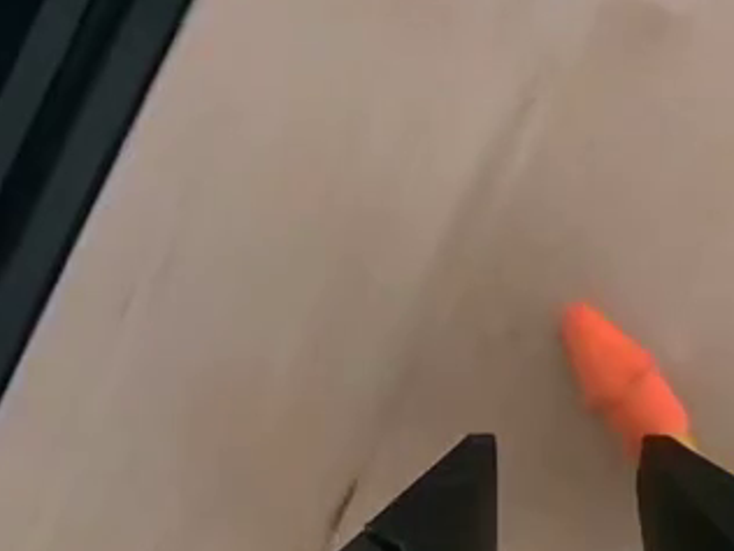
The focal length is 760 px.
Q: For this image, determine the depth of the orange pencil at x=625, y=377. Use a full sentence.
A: The orange pencil at x=625, y=377 is at a depth of 11 cm.
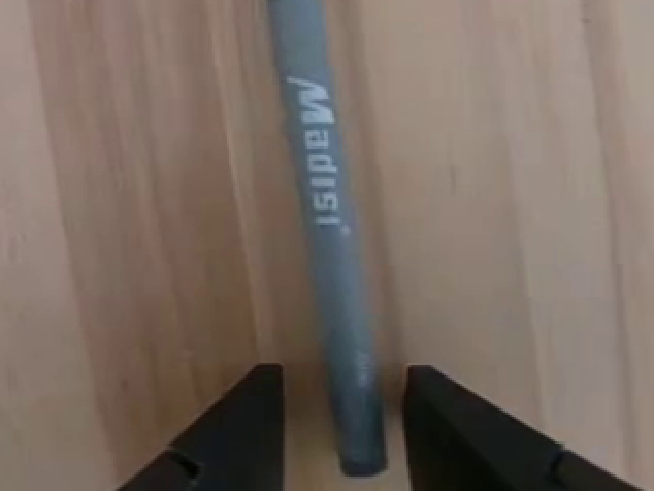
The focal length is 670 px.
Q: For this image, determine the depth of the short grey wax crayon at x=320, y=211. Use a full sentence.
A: The short grey wax crayon at x=320, y=211 is at a depth of 10 cm.
